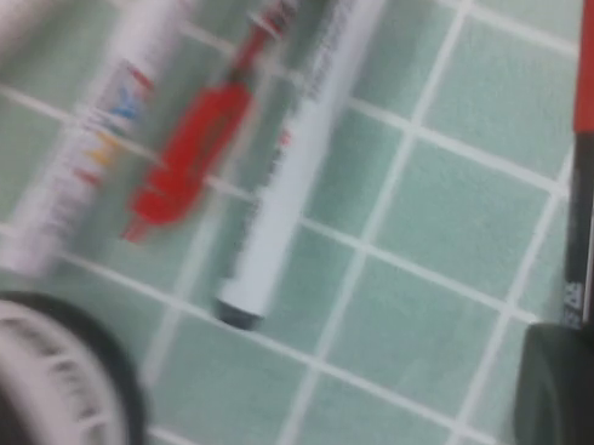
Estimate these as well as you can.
farther from camera: the spot at pixel (503,444) or the spot at pixel (573,392)?

the spot at pixel (503,444)

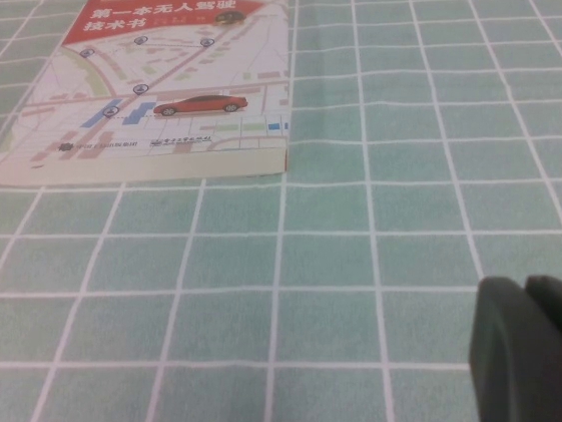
farther from camera: the spot at pixel (6,20) or the spot at pixel (198,302)?

the spot at pixel (6,20)

